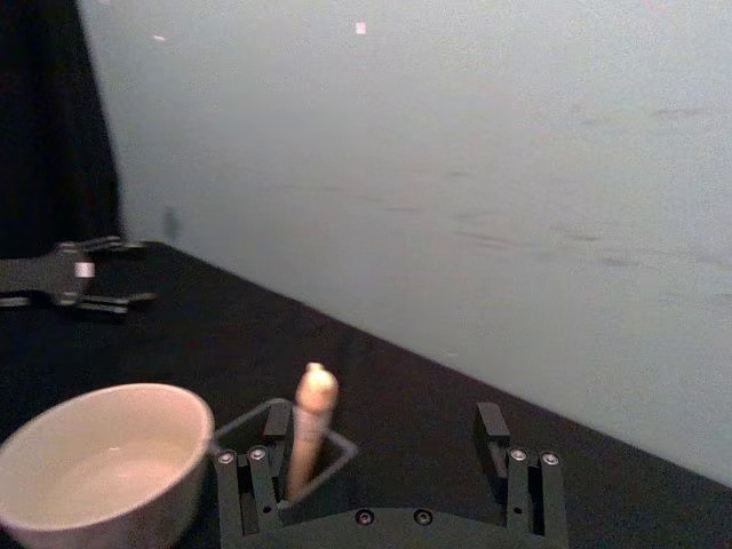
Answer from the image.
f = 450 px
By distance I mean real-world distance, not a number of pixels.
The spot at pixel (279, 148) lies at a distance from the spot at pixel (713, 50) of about 47.1 cm.
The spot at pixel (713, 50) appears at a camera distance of 30.4 cm.
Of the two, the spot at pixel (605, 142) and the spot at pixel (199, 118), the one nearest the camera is the spot at pixel (605, 142).
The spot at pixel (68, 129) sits 88.4 cm from the camera.
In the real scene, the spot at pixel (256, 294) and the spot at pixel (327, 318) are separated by 13.8 cm, point to point.
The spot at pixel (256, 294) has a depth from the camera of 69.2 cm.
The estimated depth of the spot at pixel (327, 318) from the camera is 62.2 cm.
